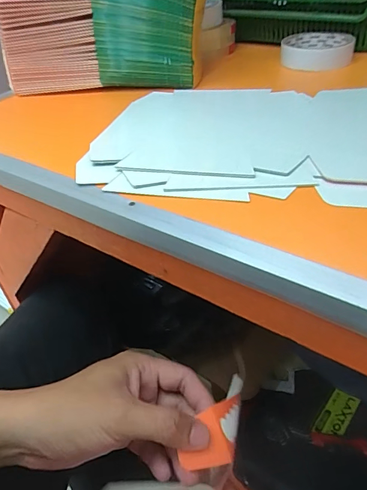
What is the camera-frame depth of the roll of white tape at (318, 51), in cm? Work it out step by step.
Edges: (280, 51), (354, 51)
Real size across the view ≈ 9.6 cm
Apparent size = 354 − 280 = 74 px
Focal length ≈ 380 px
Depth = focal length × real size / apparent size = 380 × 9.6 / 74 = 49.3 cm
